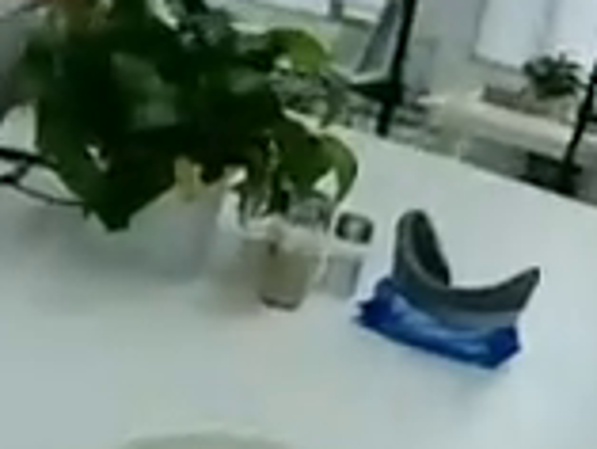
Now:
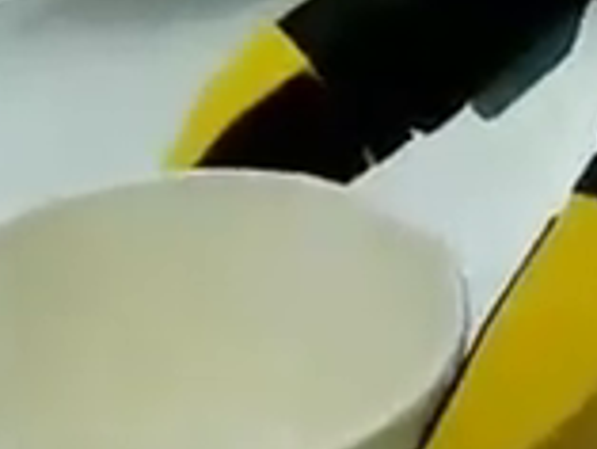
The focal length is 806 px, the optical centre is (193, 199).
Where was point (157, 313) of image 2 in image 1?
out of view
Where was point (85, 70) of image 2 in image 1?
[7, 312]
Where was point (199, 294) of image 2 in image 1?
out of view
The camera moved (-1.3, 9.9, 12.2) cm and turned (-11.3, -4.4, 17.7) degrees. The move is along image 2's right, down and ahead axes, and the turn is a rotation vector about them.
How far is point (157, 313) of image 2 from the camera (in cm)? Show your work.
Same point in image 1: out of view, so can't triangulate
Estimated depth ≈ 11.7 cm
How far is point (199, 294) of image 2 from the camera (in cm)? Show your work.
Same point in image 1: out of view, so can't triangulate
Estimated depth ≈ 11.9 cm
